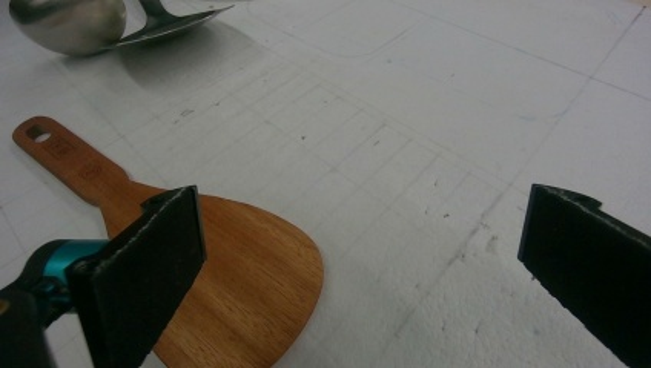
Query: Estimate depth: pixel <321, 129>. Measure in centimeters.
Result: 20.8 cm.
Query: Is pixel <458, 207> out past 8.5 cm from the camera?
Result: Yes.
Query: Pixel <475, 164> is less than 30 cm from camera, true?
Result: Yes.
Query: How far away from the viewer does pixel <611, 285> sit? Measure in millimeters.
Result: It's roughly 66 mm from the lens.
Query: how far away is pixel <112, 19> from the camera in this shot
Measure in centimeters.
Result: The camera is 24.2 cm from pixel <112, 19>.
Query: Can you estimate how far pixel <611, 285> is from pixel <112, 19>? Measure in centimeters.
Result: I'd say 31.1 cm.
